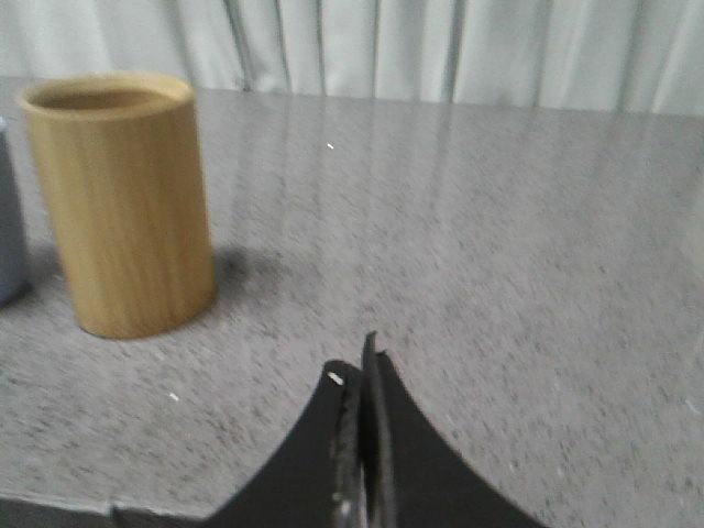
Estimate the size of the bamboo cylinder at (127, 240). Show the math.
Physical size ≈ 14.5 cm
Opposite edges: (104, 76), (141, 335)
Size in pixels = √((141 − 104)² + (335 − 76)²) = 262 px
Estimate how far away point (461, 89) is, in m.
0.734
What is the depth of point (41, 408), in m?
0.259
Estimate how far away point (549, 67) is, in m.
0.707
